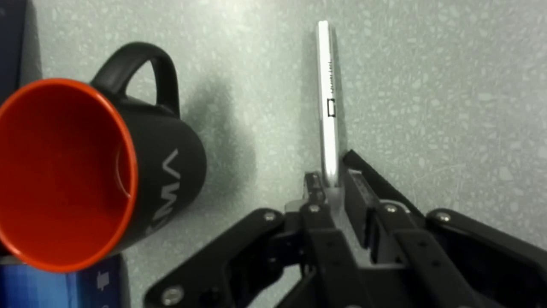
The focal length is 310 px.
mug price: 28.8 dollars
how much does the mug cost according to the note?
the mug costs 28.8 dollars.
Quick check: how far is the spot at (178, 239) from the pale pen at (327, 107)?
roughly 14.1 cm
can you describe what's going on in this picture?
a black robot gripper is reaching over a speckled grey surface with a slim silvery-white stick, maybe a pen, at its fingertips. to the left there's a black mug with an orange-red inside and pale lettering, and part of something blue sits at the lower left edge.
Which lies at a shorter distance from the camera: the spot at (157, 227) or the spot at (324, 17)?
the spot at (157, 227)
Between the spot at (324, 17) and the spot at (85, 210), what's the distance?
roughly 19.5 cm
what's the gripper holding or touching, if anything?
a slim silvery-white pen-like stick
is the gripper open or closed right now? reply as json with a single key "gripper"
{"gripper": "closed"}
